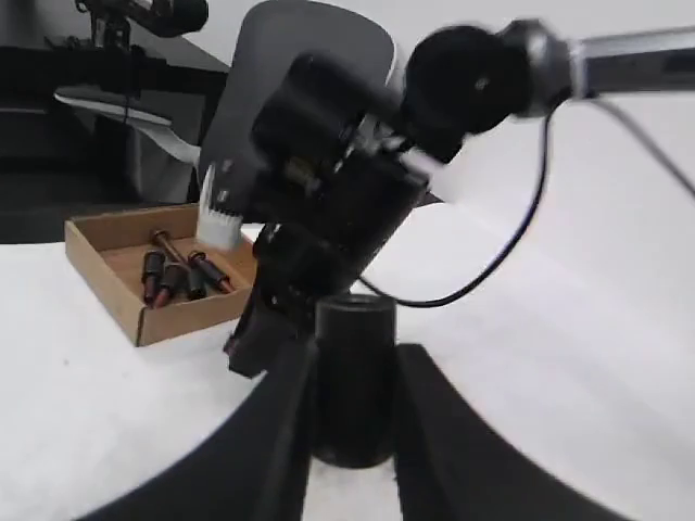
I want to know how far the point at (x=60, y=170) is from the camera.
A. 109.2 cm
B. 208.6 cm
B. 208.6 cm
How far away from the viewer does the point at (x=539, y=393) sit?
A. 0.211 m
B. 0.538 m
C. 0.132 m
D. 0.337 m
B. 0.538 m
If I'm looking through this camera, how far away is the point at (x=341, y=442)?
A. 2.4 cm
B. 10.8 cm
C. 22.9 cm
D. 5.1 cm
B. 10.8 cm
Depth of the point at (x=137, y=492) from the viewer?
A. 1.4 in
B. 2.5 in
B. 2.5 in
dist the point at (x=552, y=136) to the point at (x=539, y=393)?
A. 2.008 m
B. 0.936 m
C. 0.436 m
C. 0.436 m
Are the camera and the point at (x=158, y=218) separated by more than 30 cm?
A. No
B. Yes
B. Yes
